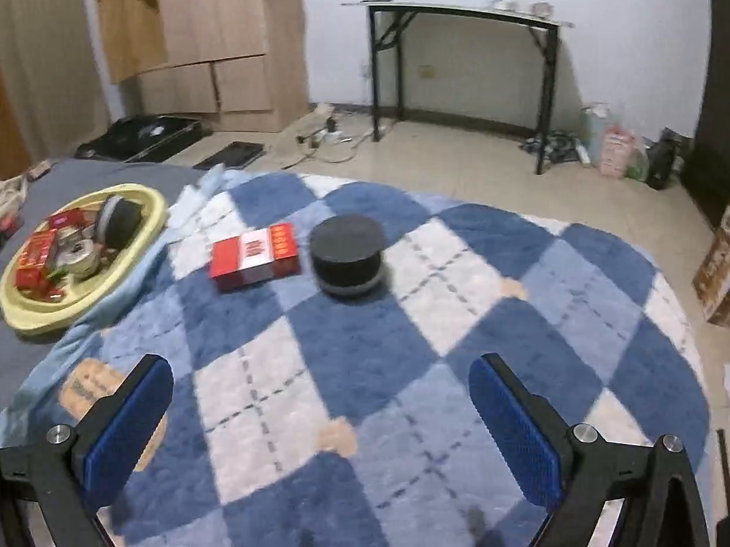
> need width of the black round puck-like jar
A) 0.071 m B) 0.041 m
A
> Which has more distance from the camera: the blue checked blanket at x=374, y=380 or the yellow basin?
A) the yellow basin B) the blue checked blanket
A
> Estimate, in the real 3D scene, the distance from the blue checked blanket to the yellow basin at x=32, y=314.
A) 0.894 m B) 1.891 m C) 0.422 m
C
